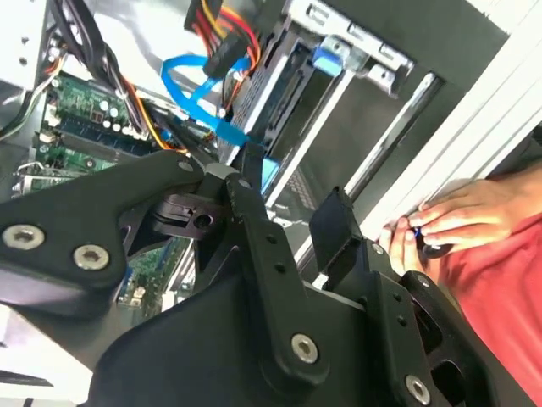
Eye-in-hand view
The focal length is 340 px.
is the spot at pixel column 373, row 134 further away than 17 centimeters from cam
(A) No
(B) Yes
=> (B) Yes
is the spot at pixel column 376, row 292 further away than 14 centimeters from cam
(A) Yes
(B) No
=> (B) No
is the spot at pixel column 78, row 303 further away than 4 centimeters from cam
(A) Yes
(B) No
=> (A) Yes
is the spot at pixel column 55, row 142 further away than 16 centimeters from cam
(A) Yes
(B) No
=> (A) Yes
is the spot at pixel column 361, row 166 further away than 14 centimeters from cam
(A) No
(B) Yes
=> (B) Yes
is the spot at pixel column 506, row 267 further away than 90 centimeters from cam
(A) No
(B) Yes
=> (A) No
